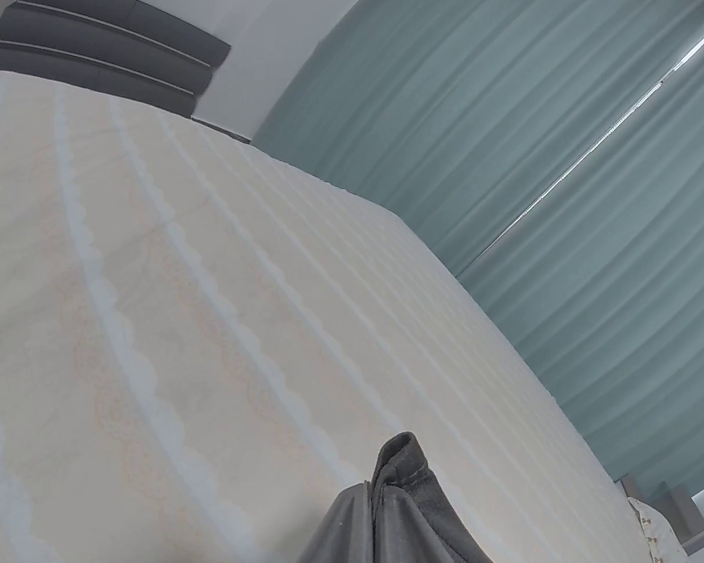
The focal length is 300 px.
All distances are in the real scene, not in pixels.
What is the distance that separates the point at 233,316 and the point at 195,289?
0.03m

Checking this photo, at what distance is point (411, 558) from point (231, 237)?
0.948 ft

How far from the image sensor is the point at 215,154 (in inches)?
16.70

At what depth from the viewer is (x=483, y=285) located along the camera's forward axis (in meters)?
1.31

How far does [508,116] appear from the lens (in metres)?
1.25

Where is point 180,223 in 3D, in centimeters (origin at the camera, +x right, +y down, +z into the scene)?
(-14.9, -5.5, 24.8)

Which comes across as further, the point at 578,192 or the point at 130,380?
the point at 578,192

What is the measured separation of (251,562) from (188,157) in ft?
1.38

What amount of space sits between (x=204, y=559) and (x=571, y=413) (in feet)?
5.10

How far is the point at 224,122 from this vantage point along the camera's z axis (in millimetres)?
1836

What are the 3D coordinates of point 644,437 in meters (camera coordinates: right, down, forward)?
(1.384, 0.673, 0.902)

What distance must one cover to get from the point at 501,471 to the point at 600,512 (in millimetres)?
487

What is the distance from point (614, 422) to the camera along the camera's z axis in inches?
38.77

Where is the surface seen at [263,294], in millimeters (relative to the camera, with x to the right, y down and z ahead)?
(-75, 10, 251)

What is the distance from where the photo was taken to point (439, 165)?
1.42m

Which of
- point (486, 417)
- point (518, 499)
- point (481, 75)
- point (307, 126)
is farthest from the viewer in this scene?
point (307, 126)

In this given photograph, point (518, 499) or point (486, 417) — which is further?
point (486, 417)

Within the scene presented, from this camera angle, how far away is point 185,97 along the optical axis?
4.981ft

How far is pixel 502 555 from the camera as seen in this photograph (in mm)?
172

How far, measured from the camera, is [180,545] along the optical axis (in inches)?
3.28

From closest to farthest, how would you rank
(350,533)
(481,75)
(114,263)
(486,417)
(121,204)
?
(350,533)
(114,263)
(121,204)
(486,417)
(481,75)

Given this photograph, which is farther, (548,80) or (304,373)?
(548,80)

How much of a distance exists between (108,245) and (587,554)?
2.207ft
